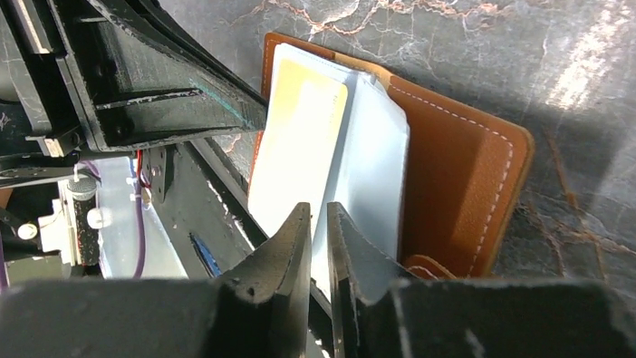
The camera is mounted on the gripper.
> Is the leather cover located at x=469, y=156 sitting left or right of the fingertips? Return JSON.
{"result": "right"}
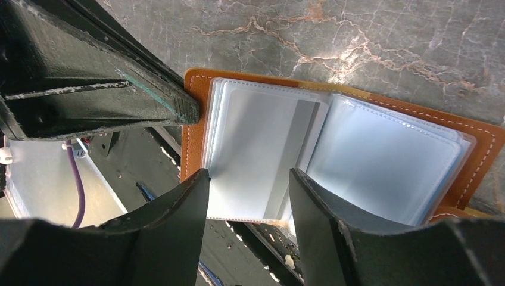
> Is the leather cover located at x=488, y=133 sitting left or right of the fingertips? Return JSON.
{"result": "right"}
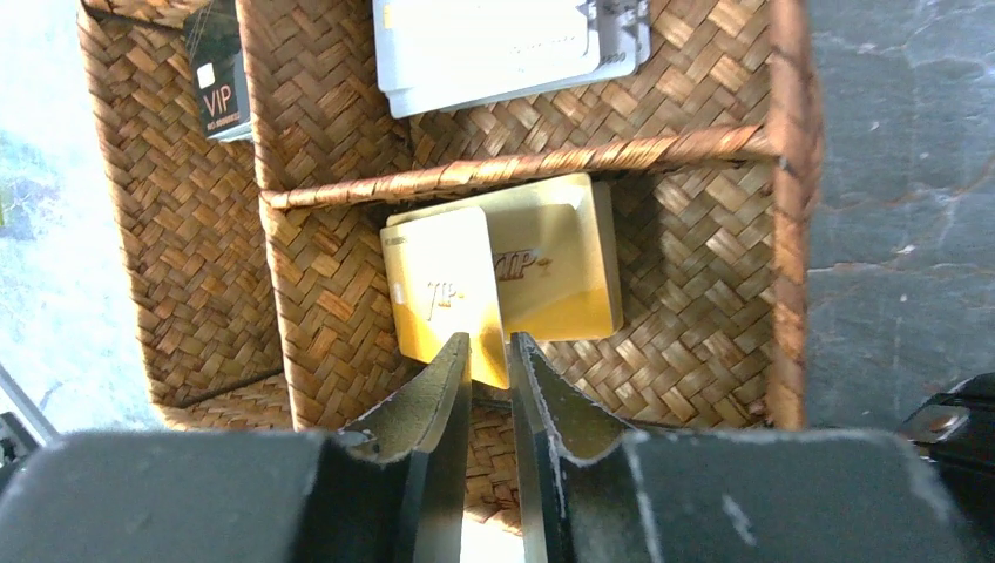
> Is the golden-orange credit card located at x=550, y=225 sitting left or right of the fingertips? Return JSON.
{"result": "right"}
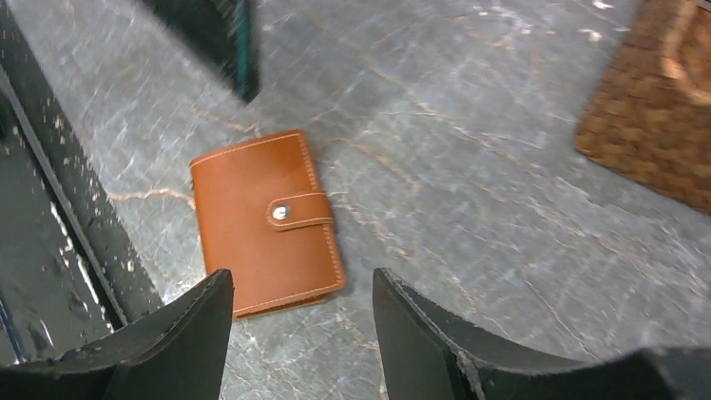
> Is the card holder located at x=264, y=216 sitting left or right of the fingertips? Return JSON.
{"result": "left"}
